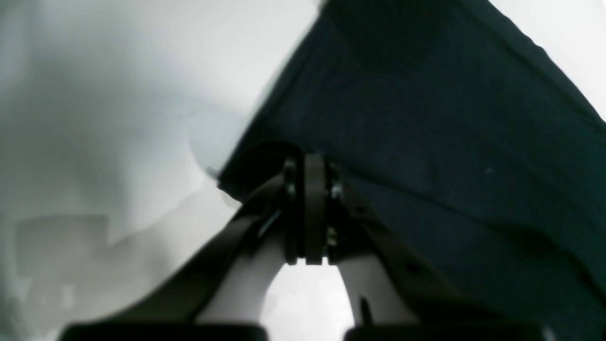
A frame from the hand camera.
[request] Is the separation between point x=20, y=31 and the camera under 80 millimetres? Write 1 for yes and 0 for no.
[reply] 0
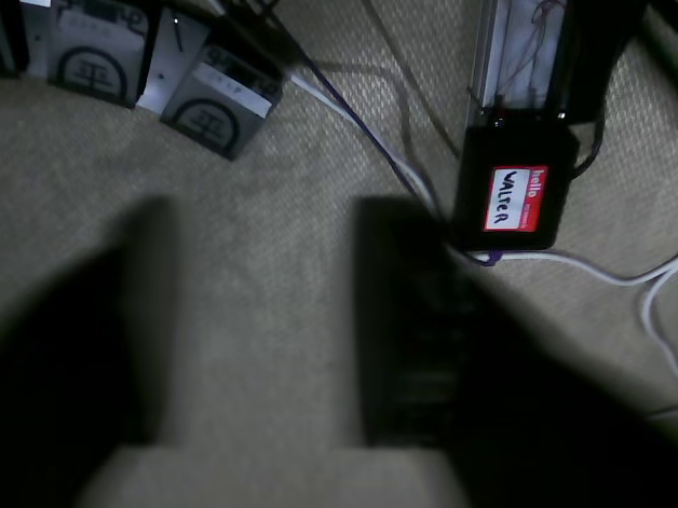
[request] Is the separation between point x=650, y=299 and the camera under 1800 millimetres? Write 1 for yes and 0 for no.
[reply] 1
